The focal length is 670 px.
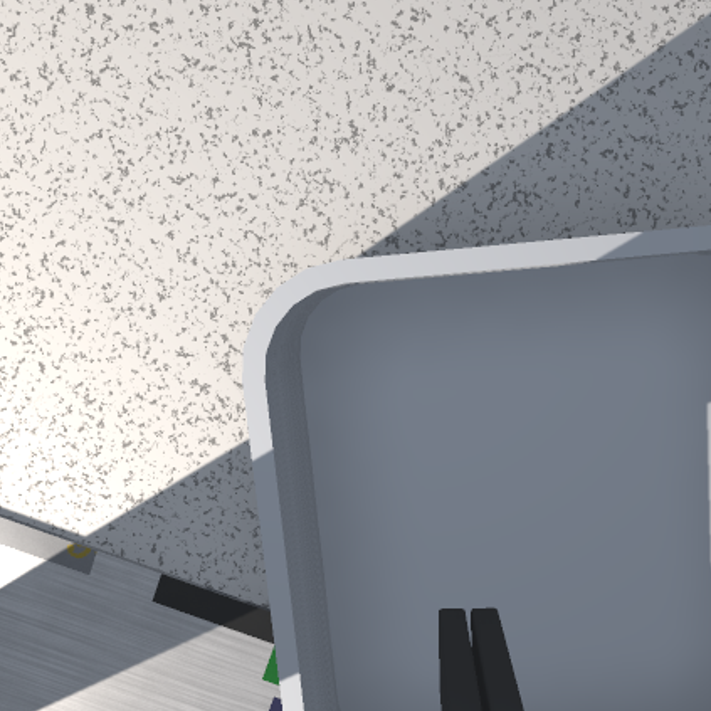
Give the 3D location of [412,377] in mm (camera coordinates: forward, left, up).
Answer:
(257, -22, -9)

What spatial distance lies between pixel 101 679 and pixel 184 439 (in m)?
0.110

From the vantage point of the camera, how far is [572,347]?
25.1 centimetres

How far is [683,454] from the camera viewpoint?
0.252m

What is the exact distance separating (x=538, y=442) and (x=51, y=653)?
219 millimetres

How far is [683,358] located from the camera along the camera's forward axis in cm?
24.8

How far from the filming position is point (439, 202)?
0.255m

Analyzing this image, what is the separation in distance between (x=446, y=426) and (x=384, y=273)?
0.089 metres

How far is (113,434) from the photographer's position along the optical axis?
27.4 centimetres

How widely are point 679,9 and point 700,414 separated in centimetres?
14.8

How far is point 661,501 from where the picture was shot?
10.01 inches

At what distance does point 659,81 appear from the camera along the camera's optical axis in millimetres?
244

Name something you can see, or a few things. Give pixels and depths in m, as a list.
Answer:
- bin (582, 516): 0.257 m

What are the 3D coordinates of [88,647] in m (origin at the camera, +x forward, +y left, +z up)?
(0.282, 0.111, -0.122)

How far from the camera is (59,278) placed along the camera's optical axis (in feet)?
0.882
